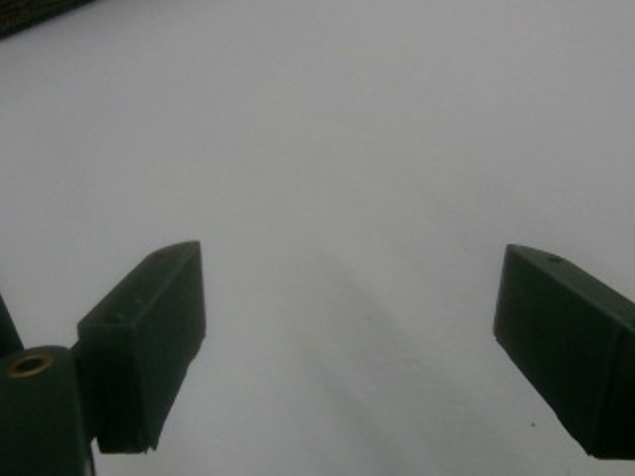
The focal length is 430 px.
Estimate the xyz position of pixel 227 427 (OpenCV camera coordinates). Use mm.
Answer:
(-37, 78, 177)

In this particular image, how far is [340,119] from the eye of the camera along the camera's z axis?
26.4 centimetres

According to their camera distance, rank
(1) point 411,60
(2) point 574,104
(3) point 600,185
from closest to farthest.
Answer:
1. (3) point 600,185
2. (2) point 574,104
3. (1) point 411,60

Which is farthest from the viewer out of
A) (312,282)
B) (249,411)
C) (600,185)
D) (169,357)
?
(600,185)

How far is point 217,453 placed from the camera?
17.2 centimetres

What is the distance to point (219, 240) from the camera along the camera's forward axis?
0.731ft

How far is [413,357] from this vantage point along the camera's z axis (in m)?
0.189

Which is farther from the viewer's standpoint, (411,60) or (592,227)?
(411,60)

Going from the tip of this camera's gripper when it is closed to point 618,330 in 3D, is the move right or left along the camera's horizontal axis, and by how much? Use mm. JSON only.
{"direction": "right", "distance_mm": 39}

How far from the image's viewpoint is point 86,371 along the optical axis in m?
0.067

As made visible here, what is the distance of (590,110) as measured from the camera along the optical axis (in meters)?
0.259

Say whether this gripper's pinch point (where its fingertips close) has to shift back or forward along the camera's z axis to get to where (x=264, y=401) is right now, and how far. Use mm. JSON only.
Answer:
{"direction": "forward", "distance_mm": 69}

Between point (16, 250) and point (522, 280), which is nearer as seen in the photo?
point (522, 280)

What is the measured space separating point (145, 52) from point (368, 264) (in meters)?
0.227

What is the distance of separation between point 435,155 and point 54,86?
0.258 metres

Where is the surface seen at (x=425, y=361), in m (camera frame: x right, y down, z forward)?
(0.047, 0.054, 0.188)

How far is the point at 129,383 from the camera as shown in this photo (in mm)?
68

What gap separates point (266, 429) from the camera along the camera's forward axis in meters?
0.176

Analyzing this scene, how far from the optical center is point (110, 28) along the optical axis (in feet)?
1.055

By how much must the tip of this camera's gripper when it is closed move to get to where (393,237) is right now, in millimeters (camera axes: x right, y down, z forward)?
(32, -7, 108)

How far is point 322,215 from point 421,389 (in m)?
0.098

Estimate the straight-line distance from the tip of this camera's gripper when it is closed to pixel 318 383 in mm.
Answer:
91

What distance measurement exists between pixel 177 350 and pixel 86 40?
0.320 m

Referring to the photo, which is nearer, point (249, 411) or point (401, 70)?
point (249, 411)

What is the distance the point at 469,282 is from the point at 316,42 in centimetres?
20.0

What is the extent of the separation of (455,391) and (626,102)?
0.691 feet

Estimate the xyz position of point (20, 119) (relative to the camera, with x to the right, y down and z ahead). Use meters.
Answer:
(-0.193, -0.077, 0.275)
